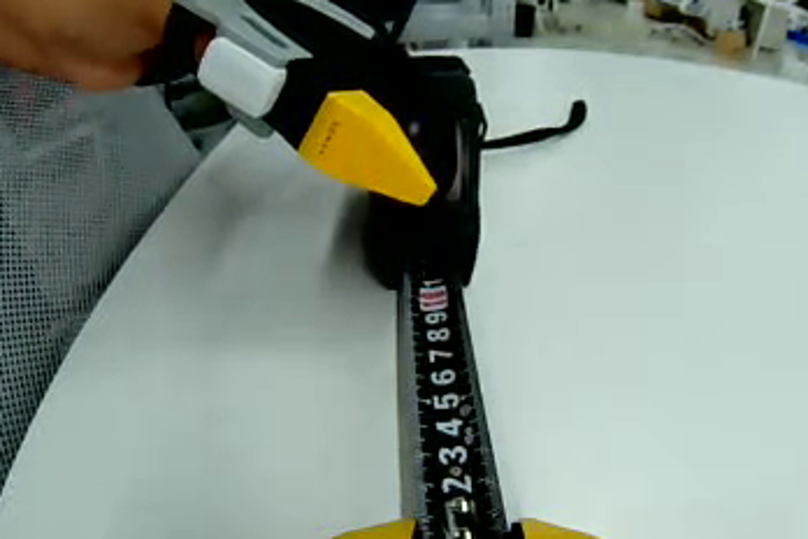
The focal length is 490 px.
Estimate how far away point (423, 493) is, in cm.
12.3
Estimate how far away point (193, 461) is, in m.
0.142
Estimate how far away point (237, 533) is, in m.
0.124
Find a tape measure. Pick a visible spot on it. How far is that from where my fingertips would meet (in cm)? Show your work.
Where the fingertips would meet: at (484, 500), depth: about 12.5 cm
Tape measure: at (453, 500), depth: about 12.0 cm
Ahead = object depth - fingertip depth = 12.0 - 12.5 = -0.5 cm
Right of the fingertips: about -0.8 cm
Down from the fingertips: about -0.3 cm
Distance = sqrt(ahead^2 + right^2 + down^2) = sqrt((-0.5)^2 + (-0.8)^2 + (-0.3)^2) = 1.0 cm
